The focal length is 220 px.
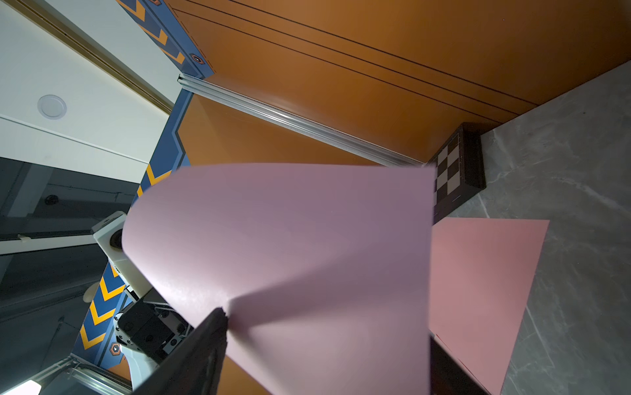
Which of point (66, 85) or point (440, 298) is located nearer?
point (440, 298)

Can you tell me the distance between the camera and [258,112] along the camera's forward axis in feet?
2.707

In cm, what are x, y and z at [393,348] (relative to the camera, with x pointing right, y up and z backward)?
(2.7, -4.6, -6.9)

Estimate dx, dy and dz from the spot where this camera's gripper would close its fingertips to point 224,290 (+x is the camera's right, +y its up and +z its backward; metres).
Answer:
(-0.039, 0.010, -0.004)

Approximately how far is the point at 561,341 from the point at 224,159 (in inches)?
34.36

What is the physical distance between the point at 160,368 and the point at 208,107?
0.933 m

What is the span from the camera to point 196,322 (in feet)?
0.372

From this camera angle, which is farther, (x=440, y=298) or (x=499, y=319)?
(x=440, y=298)

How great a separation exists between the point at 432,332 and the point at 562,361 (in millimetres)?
214

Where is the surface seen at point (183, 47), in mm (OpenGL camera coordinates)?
(-367, 397, -648)

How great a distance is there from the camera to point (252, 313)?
0.292 feet

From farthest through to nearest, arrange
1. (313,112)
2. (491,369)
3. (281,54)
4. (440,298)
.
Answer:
1. (313,112)
2. (281,54)
3. (440,298)
4. (491,369)

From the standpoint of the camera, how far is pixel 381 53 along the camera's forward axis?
400 mm

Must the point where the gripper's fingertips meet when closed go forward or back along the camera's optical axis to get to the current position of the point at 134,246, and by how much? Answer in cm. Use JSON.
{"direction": "forward", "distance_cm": 2.9}

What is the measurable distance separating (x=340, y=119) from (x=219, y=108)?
18.85 inches

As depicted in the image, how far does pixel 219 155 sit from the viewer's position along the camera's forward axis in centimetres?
83.3

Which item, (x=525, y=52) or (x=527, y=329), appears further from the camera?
(x=525, y=52)

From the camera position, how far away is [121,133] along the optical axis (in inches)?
71.20

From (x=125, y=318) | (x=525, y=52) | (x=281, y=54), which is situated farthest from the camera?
(x=281, y=54)

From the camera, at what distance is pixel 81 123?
4.987ft

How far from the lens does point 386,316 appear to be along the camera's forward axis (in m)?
0.071

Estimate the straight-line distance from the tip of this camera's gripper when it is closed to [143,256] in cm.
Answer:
9.7

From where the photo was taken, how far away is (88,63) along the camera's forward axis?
143.4 cm

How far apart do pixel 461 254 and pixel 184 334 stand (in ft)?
1.467

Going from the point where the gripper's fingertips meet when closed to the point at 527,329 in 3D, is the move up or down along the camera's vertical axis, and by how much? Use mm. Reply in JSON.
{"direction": "down", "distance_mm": 96}

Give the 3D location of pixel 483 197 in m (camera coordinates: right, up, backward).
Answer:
(0.317, -0.008, -0.399)
